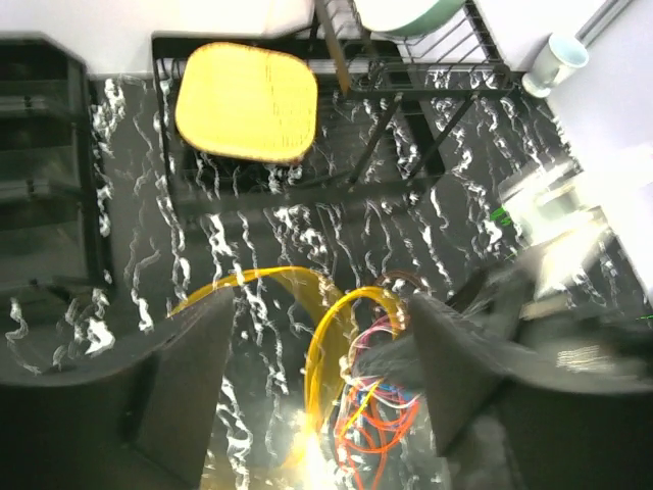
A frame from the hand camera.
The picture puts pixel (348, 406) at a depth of 51.5 cm.
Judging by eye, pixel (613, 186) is 19.8 cm from the camera.
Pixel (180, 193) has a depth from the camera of 57.4 cm.
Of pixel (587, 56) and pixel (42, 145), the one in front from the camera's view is pixel (42, 145).
